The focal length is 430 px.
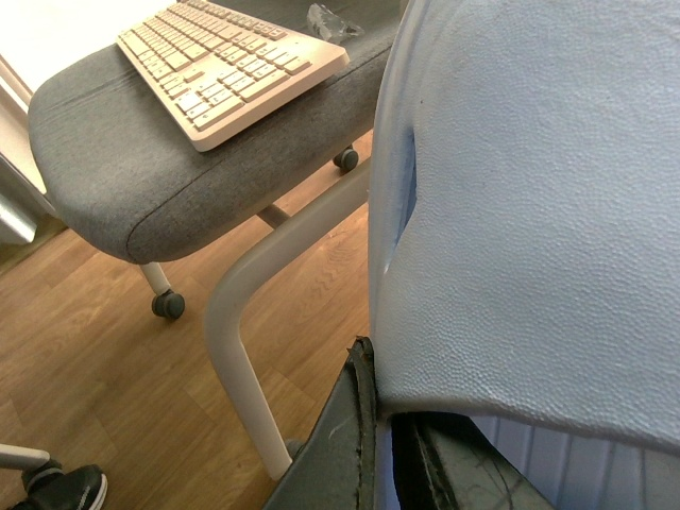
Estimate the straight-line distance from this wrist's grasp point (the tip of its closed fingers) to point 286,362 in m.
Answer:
0.766

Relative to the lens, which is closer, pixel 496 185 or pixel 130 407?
pixel 496 185

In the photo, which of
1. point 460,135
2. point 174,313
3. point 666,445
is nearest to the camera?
point 666,445

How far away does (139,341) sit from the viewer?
3.290ft

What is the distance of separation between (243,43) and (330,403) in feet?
1.223

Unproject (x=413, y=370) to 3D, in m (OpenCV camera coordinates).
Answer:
(0.013, 0.018, 0.071)

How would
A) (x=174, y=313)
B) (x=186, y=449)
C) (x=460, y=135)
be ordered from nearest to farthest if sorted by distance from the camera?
(x=460, y=135) < (x=186, y=449) < (x=174, y=313)

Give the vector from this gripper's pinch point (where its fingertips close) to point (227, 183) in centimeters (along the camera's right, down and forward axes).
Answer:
(-8.9, -7.7, 20.3)

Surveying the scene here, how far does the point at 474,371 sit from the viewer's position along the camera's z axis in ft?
0.212

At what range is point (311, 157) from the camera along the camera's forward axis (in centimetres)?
32.8

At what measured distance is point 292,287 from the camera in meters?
0.993

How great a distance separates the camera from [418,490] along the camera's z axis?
0.222 ft

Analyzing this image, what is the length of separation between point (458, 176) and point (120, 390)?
3.323 feet

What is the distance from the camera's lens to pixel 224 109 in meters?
0.289

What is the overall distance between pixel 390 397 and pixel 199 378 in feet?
2.869

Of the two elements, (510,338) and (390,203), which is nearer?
(510,338)

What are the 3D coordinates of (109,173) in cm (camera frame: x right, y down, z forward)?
(-17.7, -6.7, 32.6)

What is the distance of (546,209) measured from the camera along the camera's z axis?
0.061 metres

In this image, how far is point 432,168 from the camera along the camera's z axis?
78 millimetres

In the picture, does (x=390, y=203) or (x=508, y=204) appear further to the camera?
(x=390, y=203)

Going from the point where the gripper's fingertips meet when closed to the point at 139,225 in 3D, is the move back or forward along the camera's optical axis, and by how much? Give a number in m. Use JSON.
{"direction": "forward", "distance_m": 0.196}

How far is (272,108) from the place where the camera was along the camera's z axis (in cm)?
29.1

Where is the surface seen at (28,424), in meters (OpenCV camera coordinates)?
(-0.676, 0.356, 0.913)

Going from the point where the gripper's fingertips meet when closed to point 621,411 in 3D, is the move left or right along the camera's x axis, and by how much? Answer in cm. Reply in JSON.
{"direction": "right", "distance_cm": 2.7}

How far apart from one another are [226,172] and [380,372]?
25.8 centimetres

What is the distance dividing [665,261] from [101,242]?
335mm

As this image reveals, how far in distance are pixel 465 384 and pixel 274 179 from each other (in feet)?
0.906
